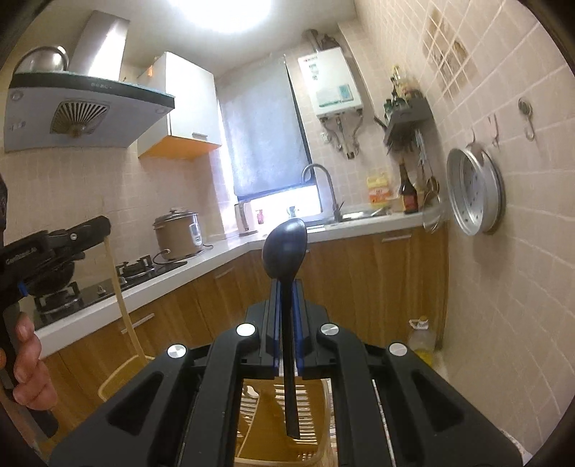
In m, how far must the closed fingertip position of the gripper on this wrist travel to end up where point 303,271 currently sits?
1.016

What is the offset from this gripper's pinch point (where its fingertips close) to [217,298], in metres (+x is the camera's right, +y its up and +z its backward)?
(-0.310, -0.253, -0.799)

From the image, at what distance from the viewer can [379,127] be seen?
1.334m

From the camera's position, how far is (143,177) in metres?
1.201

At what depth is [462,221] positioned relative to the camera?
552 mm

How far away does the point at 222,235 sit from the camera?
5.436 feet

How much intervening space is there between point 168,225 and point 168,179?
0.542 metres

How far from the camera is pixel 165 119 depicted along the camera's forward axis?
1.019 m

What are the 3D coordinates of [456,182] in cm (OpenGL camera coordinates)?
(57.6, 17.4, -57.7)

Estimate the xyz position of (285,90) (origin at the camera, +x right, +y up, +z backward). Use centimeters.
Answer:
(-0.9, 115.6, -151.7)

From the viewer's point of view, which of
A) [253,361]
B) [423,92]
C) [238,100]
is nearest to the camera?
[253,361]

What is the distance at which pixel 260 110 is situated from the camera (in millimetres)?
1626

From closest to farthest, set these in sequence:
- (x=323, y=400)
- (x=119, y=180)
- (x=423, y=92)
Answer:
(x=323, y=400), (x=423, y=92), (x=119, y=180)

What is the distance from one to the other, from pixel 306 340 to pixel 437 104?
3.052 ft

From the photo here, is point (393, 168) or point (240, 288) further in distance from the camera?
point (393, 168)

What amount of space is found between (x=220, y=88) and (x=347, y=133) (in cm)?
127.5

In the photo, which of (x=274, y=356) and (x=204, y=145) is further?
(x=204, y=145)

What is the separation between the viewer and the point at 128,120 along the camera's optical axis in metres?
0.798

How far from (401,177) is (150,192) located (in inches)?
58.75

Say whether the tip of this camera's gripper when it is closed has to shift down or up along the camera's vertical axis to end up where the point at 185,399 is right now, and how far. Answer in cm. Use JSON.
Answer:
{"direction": "down", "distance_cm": 1.9}

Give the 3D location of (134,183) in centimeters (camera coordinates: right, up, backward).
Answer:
(-96.5, 31.9, -113.2)

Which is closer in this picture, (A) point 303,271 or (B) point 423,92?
(B) point 423,92

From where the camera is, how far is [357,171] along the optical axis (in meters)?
1.474

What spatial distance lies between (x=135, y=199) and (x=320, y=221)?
4.022ft

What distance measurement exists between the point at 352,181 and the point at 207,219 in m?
1.137

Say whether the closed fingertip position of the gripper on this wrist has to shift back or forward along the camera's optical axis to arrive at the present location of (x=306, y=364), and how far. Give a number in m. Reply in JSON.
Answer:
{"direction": "back", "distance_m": 0.063}

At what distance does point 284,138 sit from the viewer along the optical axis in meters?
1.608
